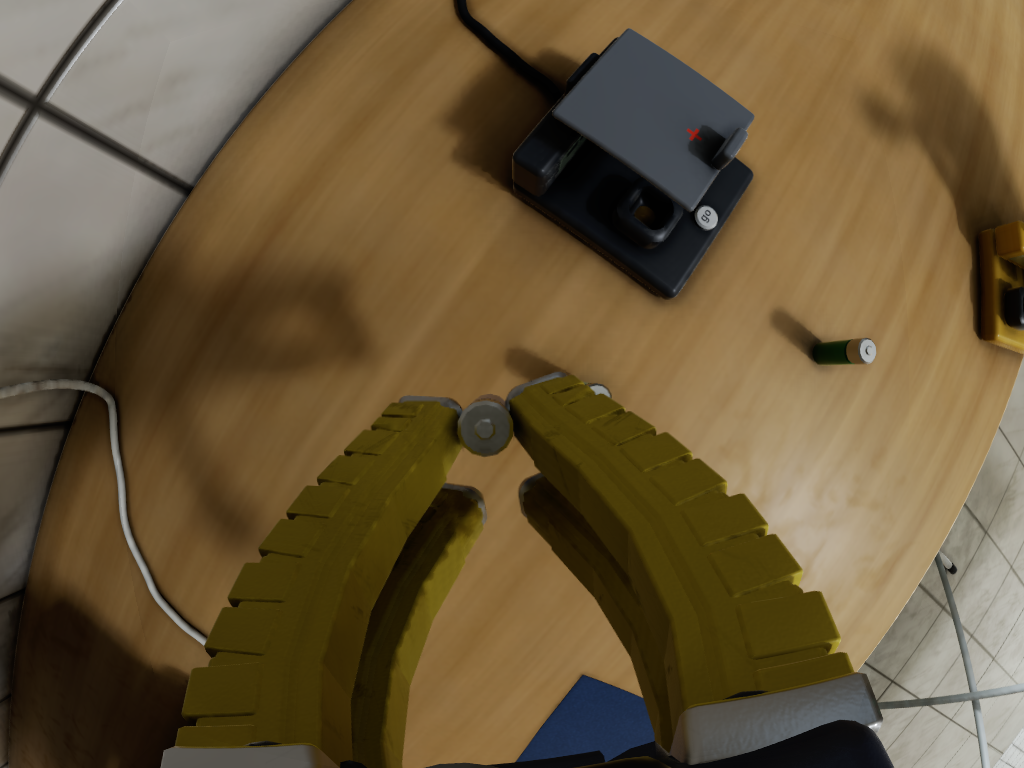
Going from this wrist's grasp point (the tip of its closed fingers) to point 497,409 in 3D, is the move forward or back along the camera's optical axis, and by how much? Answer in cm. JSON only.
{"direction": "back", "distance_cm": 2.0}

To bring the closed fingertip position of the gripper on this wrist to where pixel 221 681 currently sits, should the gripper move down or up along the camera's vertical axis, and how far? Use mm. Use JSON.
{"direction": "down", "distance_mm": 23}

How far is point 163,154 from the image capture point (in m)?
0.236

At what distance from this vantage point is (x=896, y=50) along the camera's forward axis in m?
0.270

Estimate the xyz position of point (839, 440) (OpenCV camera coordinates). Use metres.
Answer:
(0.209, 0.036, 0.276)

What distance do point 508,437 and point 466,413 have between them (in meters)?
0.012

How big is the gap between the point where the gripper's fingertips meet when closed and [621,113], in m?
0.157

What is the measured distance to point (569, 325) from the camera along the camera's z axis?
27.5 centimetres

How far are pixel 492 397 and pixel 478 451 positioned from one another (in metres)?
0.028

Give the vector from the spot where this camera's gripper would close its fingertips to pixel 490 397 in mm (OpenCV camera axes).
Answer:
(-1, -18, 2)

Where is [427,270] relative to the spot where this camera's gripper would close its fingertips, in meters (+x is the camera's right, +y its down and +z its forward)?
(-0.042, -0.085, 0.130)

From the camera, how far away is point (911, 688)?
3.766 feet

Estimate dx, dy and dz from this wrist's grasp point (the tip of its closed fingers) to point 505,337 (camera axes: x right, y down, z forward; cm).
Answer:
(0.2, -4.7, 13.0)

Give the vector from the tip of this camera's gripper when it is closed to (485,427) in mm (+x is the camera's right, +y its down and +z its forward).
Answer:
(-1, -11, -21)

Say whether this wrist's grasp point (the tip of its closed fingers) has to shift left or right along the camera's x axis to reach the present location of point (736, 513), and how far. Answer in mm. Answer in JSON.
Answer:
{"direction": "right", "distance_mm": 43}

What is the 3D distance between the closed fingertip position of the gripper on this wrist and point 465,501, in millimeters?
15

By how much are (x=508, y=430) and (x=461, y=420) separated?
0.012m

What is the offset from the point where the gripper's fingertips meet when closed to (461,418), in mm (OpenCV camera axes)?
(-7, -13, -19)

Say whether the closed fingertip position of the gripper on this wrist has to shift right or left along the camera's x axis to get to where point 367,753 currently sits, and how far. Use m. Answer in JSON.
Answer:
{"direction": "left", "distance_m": 0.022}

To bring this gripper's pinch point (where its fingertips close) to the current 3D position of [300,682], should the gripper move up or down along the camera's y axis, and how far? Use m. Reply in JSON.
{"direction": "down", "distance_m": 0.022}
